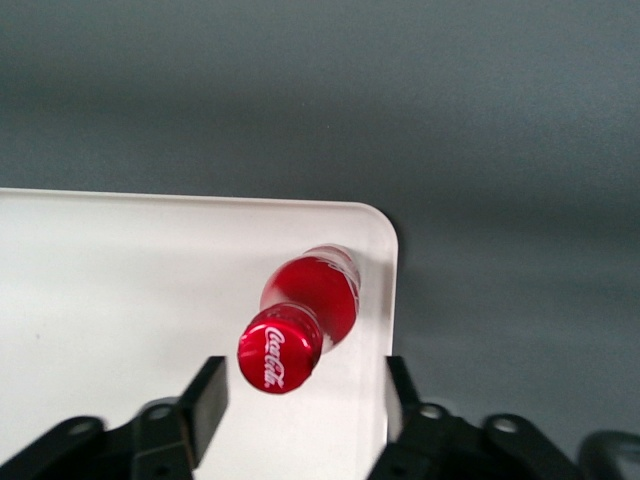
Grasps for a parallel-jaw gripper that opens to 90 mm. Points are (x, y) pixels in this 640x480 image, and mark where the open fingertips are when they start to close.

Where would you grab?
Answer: [[238, 300], [341, 364]]

